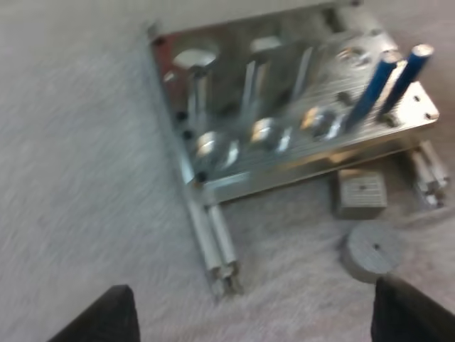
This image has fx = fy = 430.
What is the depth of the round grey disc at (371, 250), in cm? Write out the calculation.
Physical size ≈ 5.2 cm
Opposite edges: (347, 270), (395, 232)
Size in the image = √((395 − 347)² + (270 − 232)²) = 61 px
Distance from the camera = focal length × physical size / size in the image = 430 × 5.2 / 61 = 36.7 cm
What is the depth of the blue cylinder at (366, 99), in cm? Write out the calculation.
Physical size ≈ 7.6 cm
Opposite edges: (351, 128), (394, 51)
Size in the image = √((394 − 351)² + (128 − 51)²) = 88 px
Distance from the camera = focal length × physical size / size in the image = 430 × 7.6 / 88 = 37.1 cm
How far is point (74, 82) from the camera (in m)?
0.465
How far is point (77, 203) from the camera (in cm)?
39.9
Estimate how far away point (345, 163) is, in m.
0.398
